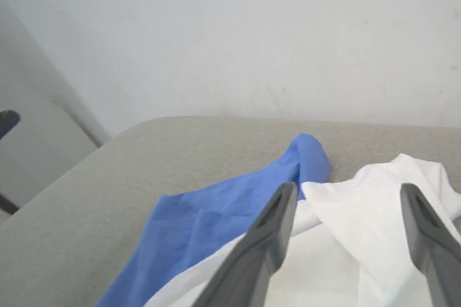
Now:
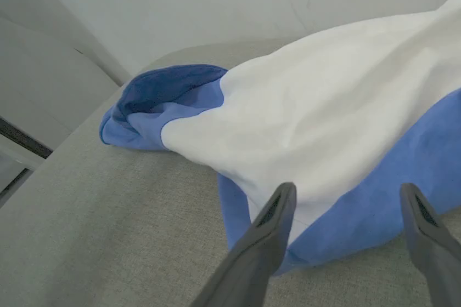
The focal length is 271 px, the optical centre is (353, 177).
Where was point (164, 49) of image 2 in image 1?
[143, 109]
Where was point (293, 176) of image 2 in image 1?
hidden
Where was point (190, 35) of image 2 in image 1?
[170, 101]
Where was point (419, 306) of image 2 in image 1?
out of view
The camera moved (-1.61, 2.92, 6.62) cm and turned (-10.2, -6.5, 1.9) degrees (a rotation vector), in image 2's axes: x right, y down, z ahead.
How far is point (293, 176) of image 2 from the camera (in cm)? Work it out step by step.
In image 1: hidden, so can't triangulate
Estimated depth: about 18.0 cm
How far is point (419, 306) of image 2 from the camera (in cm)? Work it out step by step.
In image 1: out of view, so can't triangulate
Estimated depth: about 13.7 cm
